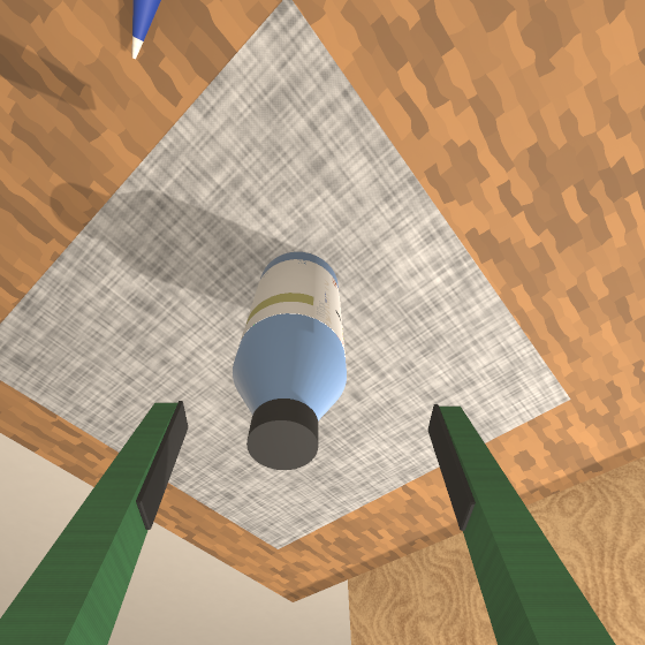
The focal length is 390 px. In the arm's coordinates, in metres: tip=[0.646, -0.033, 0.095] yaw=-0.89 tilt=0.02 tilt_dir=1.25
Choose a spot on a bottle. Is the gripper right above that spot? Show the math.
Bottle: at (290, 359)
Going straight down, the gripper lands at: (315, 229)
Gap right in the picture ≈ -0.010 m
Gap up in the picture ≈ -0.024 m
Picture right, in the arm's axes = (cos(yaw), sin(yaw)) = (cos(-0.89), sin(-0.89)) = (0.629, -0.777)
Picture up, in the arm's axes = (-sin(yaw), cos(yaw)) = (0.777, 0.629)
Move = gap right · picture right + gap up · picture up = -0.010 · (0.629, -0.777) + (-0.024) · (0.777, 0.629) = (-0.025, -0.007) m
Target = tip + move = (0.646, -0.033) + (-0.025, -0.007) = (0.621, -0.040) m
Length of the move = √((-0.025)² + (-0.007)²) = 0.026 m
Lined up (within 0.02 m)? 0.026 ≥ 0.02, so no
